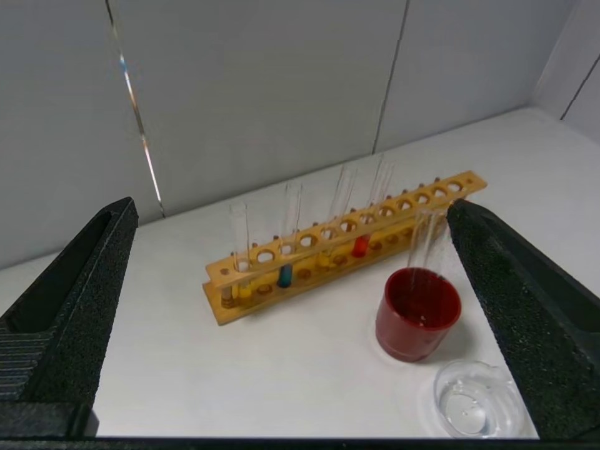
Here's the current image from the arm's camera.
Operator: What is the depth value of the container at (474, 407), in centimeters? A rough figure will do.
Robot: About 47cm from the camera.
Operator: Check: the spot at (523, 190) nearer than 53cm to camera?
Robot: no
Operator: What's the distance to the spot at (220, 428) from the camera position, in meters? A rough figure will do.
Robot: It's about 0.43m away.
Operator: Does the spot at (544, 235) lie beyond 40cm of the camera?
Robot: yes
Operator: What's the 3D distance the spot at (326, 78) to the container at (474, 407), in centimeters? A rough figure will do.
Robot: They're about 48cm apart.
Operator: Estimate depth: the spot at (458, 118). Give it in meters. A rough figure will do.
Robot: I'd say 0.84m.
